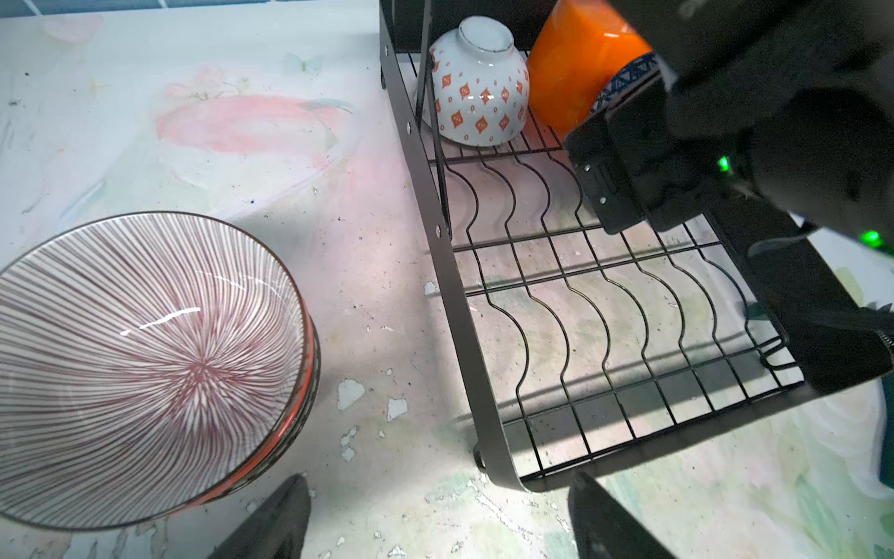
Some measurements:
* **the striped top bowl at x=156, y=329 lateral displacement from the jaws:** Left by 14 centimeters.
